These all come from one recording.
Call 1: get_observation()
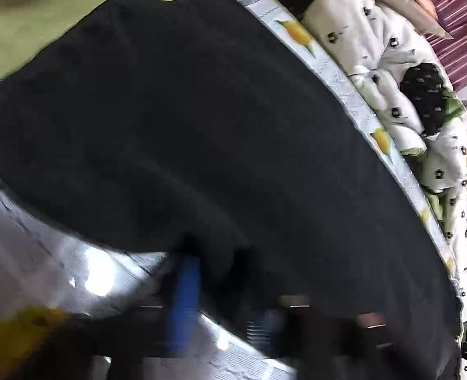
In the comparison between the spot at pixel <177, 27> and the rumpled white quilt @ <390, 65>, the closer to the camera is the spot at pixel <177, 27>.
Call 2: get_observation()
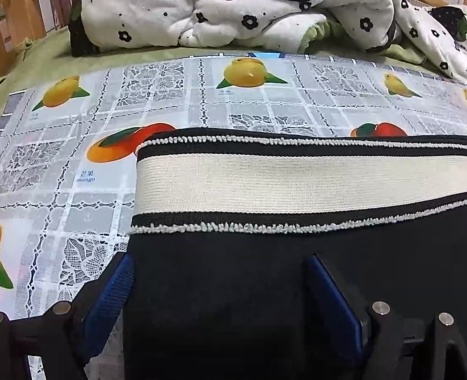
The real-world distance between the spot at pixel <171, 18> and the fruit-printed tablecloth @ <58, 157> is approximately 30.2 cm.
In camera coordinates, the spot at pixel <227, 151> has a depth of 11.6 cm.
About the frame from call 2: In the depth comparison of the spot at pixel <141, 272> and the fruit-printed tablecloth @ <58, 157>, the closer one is the spot at pixel <141, 272>.
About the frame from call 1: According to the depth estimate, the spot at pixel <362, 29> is 40.8 cm from the camera.
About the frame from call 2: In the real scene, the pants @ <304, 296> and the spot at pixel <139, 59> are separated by 40.8 cm, point to point.
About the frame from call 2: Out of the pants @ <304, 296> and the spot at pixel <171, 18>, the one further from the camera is the spot at pixel <171, 18>.
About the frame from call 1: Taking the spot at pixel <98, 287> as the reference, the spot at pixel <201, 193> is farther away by 4.9 cm.
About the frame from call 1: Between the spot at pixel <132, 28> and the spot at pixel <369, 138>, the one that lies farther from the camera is the spot at pixel <369, 138>.
